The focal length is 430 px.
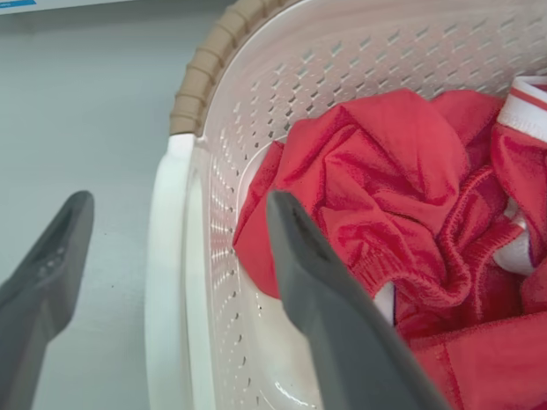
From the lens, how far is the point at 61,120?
245mm

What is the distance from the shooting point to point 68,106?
0.808ft

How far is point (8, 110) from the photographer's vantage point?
0.815 feet

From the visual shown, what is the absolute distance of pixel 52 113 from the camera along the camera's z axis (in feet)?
0.810

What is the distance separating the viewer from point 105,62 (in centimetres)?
25.0
